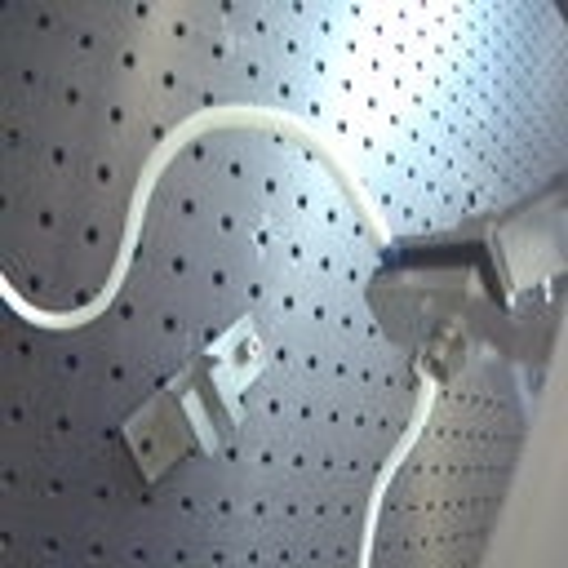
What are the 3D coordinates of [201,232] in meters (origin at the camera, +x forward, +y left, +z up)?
(0.254, 0.048, 0.023)

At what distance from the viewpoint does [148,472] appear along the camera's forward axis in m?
0.231

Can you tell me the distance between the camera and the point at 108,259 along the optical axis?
0.224 m

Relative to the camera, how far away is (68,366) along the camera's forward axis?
8.62 inches

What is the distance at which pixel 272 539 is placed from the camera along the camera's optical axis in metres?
0.279

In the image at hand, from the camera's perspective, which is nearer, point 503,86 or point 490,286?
point 490,286

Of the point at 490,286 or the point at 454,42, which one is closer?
the point at 490,286

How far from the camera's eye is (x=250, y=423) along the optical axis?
271 millimetres

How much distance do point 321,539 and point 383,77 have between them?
258mm

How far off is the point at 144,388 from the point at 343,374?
137 millimetres

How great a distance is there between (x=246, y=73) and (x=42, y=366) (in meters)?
0.171

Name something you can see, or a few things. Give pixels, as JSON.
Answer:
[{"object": "narrow bracket", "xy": [201, 406]}, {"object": "cord", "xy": [237, 117]}]

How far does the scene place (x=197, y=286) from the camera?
0.252 metres

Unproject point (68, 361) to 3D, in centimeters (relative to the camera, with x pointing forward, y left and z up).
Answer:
(22.1, 11.3, -2.9)

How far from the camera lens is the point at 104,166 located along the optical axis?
22.4cm

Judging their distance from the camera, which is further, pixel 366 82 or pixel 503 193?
pixel 503 193

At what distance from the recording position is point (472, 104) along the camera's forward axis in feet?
1.345

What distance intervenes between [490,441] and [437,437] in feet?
0.306
